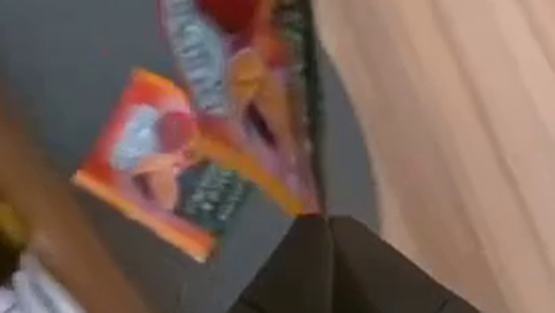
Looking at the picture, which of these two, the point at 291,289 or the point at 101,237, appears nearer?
the point at 291,289

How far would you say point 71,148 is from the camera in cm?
32.3

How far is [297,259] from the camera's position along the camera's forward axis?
86 mm

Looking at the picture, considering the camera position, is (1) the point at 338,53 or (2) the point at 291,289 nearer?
(2) the point at 291,289

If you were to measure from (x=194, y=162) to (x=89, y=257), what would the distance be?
6.4 centimetres

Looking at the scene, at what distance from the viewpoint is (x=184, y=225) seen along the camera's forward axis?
1.011ft

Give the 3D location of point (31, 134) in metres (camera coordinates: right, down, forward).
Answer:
(-0.124, -0.011, 0.326)

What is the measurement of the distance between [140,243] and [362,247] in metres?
0.237

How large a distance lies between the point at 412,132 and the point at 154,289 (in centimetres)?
14.2

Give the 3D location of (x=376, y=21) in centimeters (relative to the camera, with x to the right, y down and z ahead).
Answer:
(4.6, -6.4, 30.7)

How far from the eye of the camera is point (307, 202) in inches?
4.49

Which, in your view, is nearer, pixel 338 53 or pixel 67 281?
pixel 67 281

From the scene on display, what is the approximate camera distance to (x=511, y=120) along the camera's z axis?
0.968ft

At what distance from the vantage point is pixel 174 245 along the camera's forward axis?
0.311 meters

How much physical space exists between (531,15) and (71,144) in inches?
8.93

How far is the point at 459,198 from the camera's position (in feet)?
0.973

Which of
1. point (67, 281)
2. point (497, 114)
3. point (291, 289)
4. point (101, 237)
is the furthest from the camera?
point (101, 237)

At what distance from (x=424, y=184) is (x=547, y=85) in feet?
0.231

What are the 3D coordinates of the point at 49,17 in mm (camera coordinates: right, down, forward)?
(-117, -71, 329)

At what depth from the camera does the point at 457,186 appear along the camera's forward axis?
0.974 feet

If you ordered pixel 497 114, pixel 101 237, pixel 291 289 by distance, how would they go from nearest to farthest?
pixel 291 289 → pixel 497 114 → pixel 101 237

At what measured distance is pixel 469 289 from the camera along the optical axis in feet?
0.963

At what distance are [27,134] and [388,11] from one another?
188 mm
